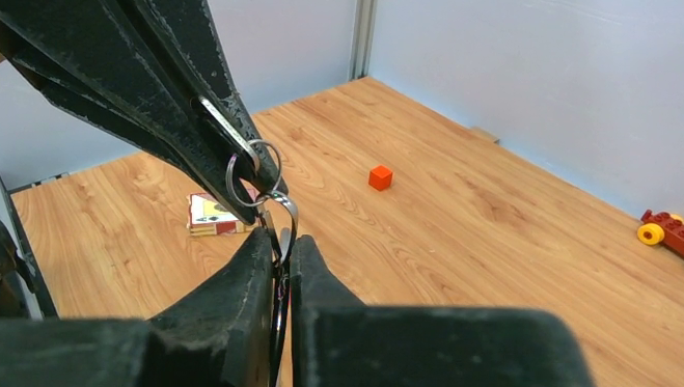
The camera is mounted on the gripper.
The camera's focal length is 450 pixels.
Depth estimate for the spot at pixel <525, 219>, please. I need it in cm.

65.5 cm

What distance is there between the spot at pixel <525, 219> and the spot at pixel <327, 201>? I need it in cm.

28.2 cm

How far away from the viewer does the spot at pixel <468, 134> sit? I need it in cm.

82.2 cm

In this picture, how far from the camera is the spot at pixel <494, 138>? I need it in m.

0.817 m

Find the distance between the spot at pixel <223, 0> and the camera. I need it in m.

0.724 m

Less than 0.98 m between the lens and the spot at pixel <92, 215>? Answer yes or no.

yes

